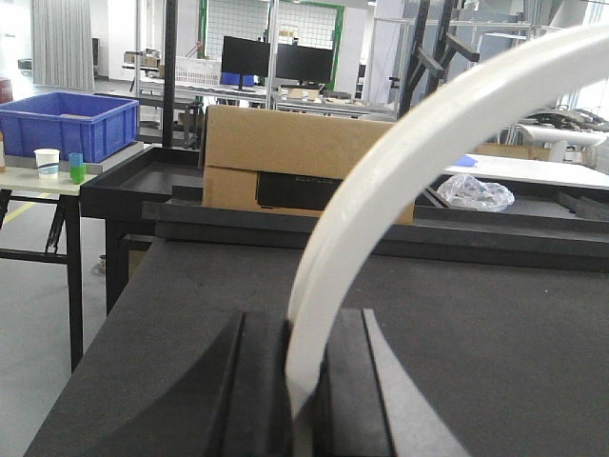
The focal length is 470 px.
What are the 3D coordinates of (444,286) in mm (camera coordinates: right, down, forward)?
(294, 152, 919)

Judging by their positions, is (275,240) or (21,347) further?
(21,347)

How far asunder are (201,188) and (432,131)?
43.41 inches

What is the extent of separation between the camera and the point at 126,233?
1.412 metres

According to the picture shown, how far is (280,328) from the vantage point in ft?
0.309

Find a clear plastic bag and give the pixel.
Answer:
(473, 192)

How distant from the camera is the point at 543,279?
3.268ft

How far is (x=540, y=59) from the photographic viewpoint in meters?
0.078

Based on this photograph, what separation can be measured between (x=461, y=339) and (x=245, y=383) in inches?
28.91

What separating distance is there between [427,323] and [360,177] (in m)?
0.754

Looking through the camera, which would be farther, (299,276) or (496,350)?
(496,350)

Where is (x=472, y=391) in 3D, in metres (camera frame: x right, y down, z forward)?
(0.234, 0.241, 0.620)

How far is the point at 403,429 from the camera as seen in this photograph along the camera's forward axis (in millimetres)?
68

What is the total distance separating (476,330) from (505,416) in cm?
20.1

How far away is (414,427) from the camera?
0.069m

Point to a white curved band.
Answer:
[400,143]

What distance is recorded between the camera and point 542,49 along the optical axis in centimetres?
7.9

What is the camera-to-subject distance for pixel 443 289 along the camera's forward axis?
900 mm

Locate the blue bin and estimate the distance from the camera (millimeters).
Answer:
(67, 124), 1441 millimeters

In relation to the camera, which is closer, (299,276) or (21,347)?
(299,276)
